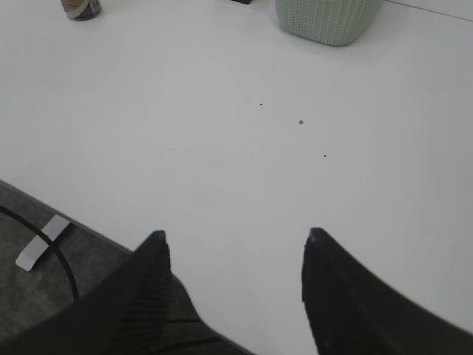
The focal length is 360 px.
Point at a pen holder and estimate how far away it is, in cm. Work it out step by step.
Position in the image: (334, 22)
Edge pixels: (280, 22), (369, 22)
Size in the image = 369 - 280 = 89 px
True size ≈ 12.8 cm
Depth = focal length · true size / size in the image = 360 · 12.8 / 89 = 51.8 cm
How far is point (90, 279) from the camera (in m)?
1.100
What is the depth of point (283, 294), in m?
0.325
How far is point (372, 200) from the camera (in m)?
0.383
